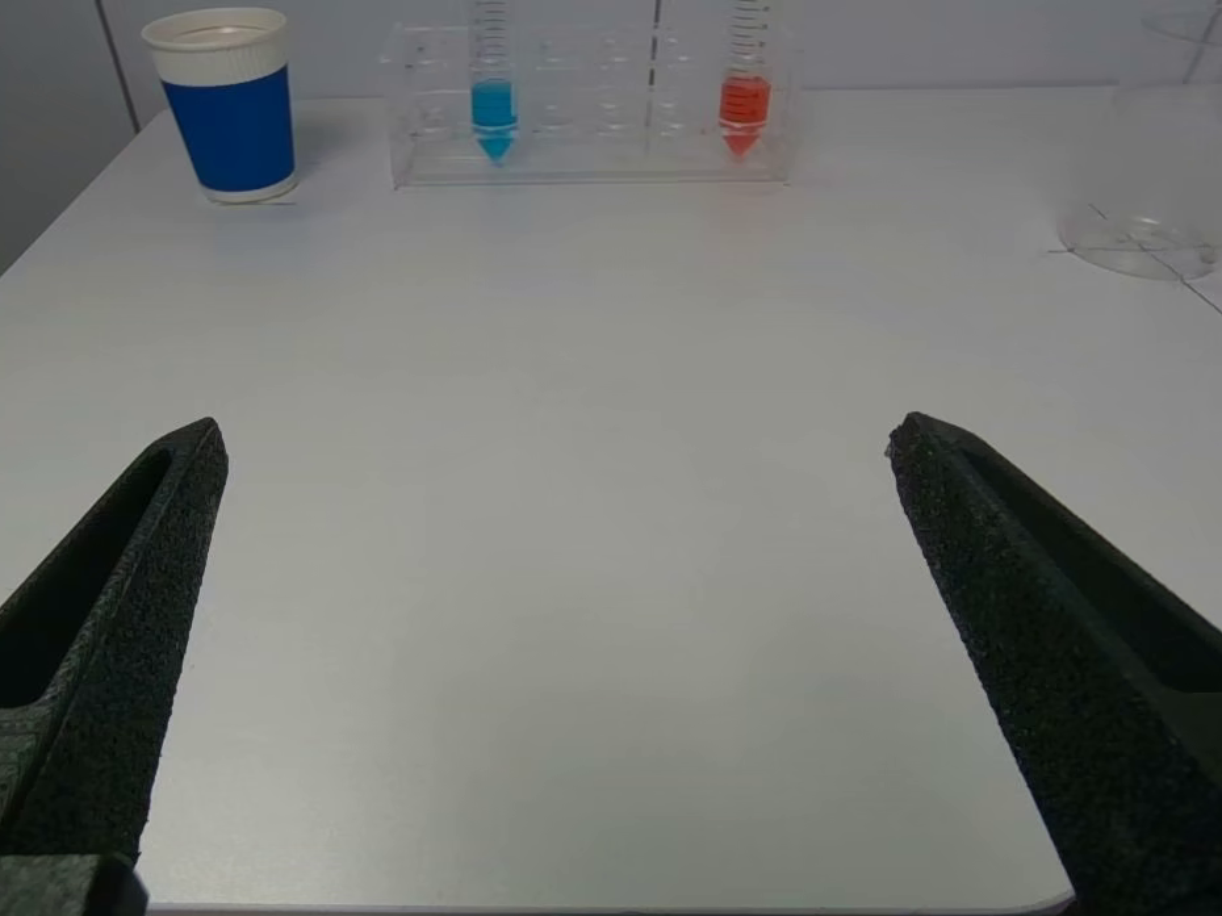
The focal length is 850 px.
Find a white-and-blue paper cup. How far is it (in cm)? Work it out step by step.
Location: (221, 47)
Edges: (172, 109), (289, 101)
Apparent size = sqrt((289 - 172)^2 + (109 - 101)^2) = 117 px
True size: about 6.3 cm
Depth = focal length * true size / apparent size = 850 * 6.3 / 117 = 45.8 cm
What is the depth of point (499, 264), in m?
0.440
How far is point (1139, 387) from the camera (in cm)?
35.0
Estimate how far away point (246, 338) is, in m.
0.394
